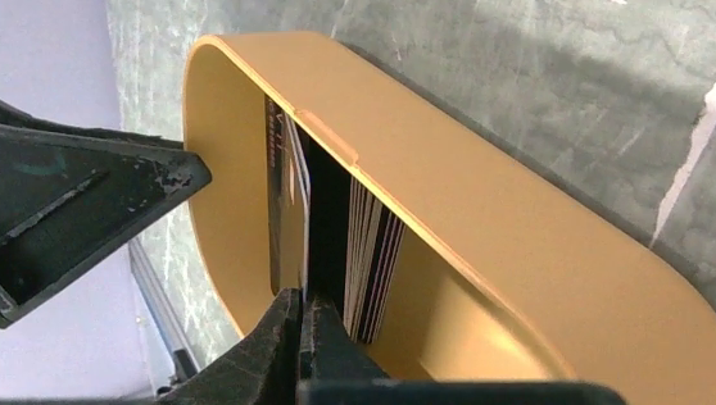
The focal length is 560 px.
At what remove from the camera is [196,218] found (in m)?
0.215

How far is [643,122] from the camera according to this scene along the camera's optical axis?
0.107 m

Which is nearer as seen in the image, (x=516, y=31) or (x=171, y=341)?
(x=516, y=31)

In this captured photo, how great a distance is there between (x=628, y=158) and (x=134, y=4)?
1.288 feet

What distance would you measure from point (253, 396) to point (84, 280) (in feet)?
2.146

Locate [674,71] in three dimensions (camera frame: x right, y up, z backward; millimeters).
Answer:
(55, 23, -101)

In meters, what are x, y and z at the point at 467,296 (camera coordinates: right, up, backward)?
(0.029, -0.025, -0.148)

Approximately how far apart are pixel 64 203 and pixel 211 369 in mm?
125

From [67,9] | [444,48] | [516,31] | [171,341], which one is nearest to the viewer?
[516,31]

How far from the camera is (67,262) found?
18.8 cm

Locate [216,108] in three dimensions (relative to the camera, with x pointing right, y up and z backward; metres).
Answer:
(-0.050, 0.033, -0.196)

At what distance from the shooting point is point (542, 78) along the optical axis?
12.4cm

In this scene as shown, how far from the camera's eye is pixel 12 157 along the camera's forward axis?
0.180 metres

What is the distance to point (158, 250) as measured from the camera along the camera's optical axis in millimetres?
526

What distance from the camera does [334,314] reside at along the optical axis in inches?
4.89

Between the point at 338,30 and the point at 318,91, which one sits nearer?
the point at 318,91

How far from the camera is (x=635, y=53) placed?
106mm

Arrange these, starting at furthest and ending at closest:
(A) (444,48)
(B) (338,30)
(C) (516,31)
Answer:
(B) (338,30), (A) (444,48), (C) (516,31)

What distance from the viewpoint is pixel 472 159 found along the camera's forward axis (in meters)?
0.125

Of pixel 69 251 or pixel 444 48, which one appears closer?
pixel 444 48

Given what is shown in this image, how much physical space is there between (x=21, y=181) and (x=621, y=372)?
0.606 feet

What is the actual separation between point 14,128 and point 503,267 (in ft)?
0.543
